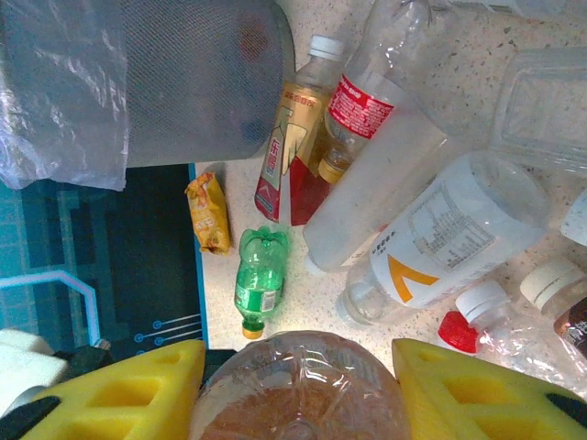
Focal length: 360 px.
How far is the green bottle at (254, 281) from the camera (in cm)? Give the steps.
True span ≈ 6.3 cm
Edge pixels: (235, 280), (284, 285)
Apparent span = √((284 - 235)² + (285 - 280)²) = 49 px
Distance from the camera = focal length · true span / apparent span = 360 · 6.3 / 49 = 46.3 cm
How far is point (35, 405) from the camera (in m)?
0.061
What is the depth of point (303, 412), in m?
0.087
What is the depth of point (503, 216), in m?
0.187
